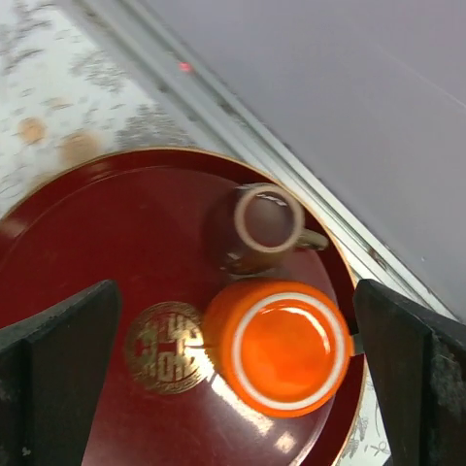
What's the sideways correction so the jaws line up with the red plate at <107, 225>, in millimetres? Left: 101 mm.
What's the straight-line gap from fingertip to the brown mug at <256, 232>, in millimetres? Approx. 109 mm.
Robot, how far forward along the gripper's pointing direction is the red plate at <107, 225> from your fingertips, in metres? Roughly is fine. Approx. 0.13 m.
